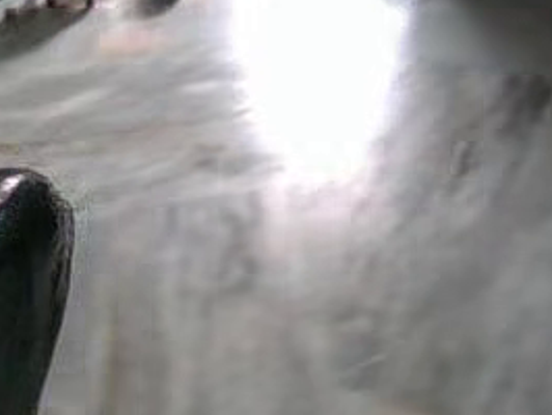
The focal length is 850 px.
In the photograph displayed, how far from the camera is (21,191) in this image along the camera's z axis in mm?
91

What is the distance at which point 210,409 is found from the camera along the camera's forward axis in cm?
107.0

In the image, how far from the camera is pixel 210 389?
43.23 inches

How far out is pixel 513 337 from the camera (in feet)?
3.651

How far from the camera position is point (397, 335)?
113.7 centimetres

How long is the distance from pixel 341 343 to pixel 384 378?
0.085 m

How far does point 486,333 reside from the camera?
44.26 inches

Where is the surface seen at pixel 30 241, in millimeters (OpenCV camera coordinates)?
(-25, 3, 86)

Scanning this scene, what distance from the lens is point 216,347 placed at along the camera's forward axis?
1.154 metres

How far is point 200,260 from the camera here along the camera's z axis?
130.6 centimetres

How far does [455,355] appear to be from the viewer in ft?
3.609

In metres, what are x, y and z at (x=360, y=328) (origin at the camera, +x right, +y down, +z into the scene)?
(0.114, 0.165, 1.155)

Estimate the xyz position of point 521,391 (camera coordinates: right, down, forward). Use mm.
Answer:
(303, 227, 1043)
